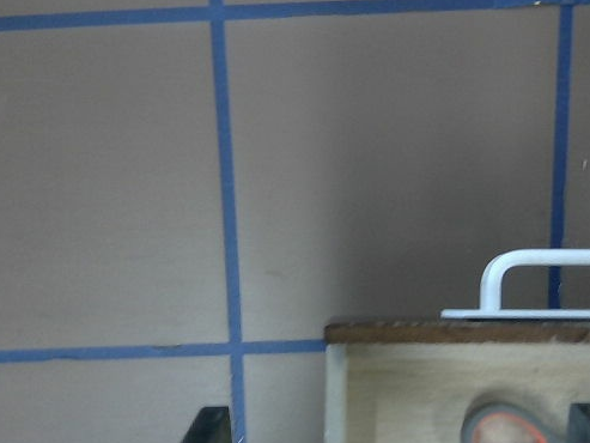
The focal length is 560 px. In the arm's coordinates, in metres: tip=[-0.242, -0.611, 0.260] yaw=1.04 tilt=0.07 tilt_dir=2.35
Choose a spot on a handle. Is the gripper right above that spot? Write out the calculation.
Handle: pixel (525, 258)
Where the gripper would land: (385, 332)
Offset right in the picture: about 0.072 m
Offset up in the picture: about 0.029 m
Picture right, in the arm's axes = (cos(yaw), sin(yaw)) = (cos(1.04), sin(1.04)) = (0.506, 0.862)
Picture up, in the arm's axes = (-sin(yaw), cos(yaw)) = (-0.862, 0.506)
Move = offset right * picture right + offset up * picture up = 0.072 * (0.506, 0.862) + 0.029 * (-0.862, 0.506) = (0.011, 0.077) m
New position = tip + move = (-0.242, -0.611) + (0.011, 0.077) = (-0.231, -0.534) m
Length of the move = sqrt(0.011^2 + 0.077^2) = 0.078 m
Lined up (within 0.02 m)? 0.078 >= 0.02, so no
